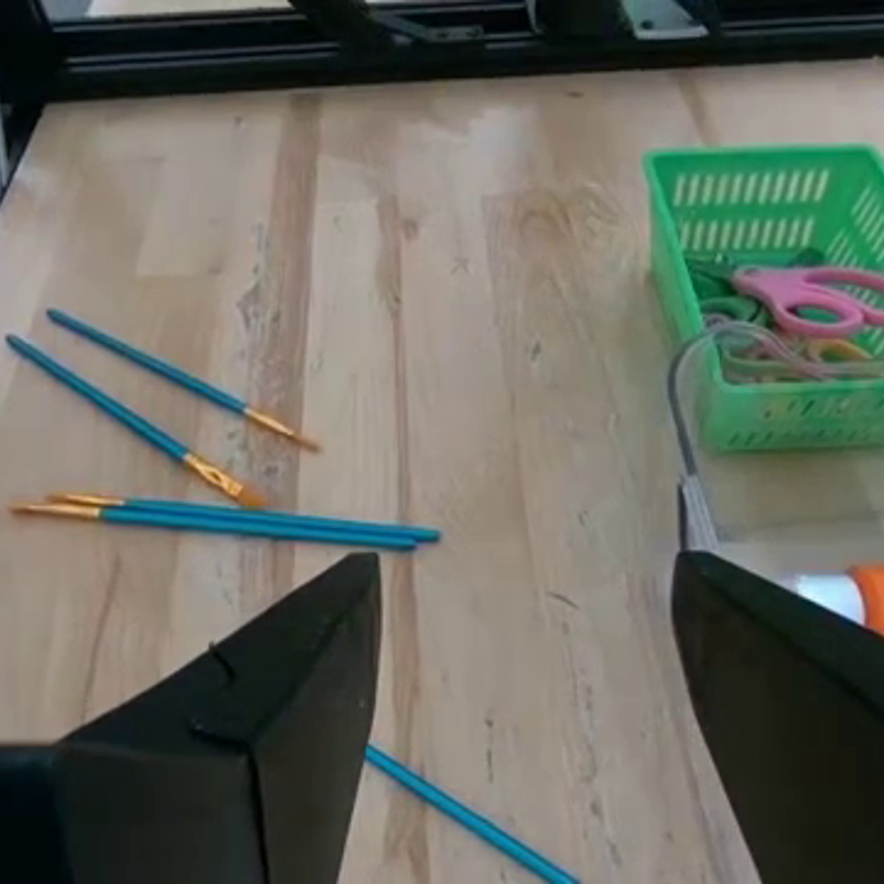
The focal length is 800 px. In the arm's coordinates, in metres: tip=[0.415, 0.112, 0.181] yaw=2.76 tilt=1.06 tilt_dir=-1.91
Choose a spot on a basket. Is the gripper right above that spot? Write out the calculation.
Basket: pixel (767, 180)
Where the gripper would land: (523, 876)
Offset right in the image ~ 0.136 m
Offset up in the image ~ 0.294 m
Image right, in the arm's axes = (cos(yaw), sin(yaw)) = (cos(2.76), sin(2.76)) = (-0.928, 0.372)
Image up, in the arm's axes = (-sin(yaw), cos(yaw)) = (-0.372, -0.928)
Move = offset right * image right + offset up * image up = 0.136 * (-0.928, 0.372) + 0.294 * (-0.372, -0.928) = (-0.236, -0.222) m
Target = tip + move = (0.415, 0.112) + (-0.236, -0.222) = (0.179, -0.110) m
Length of the move = sqrt((-0.236)**2 + (-0.222)**2) = 0.324 m
Lined up (within 0.02 m)? 0.324 >= 0.02, so no
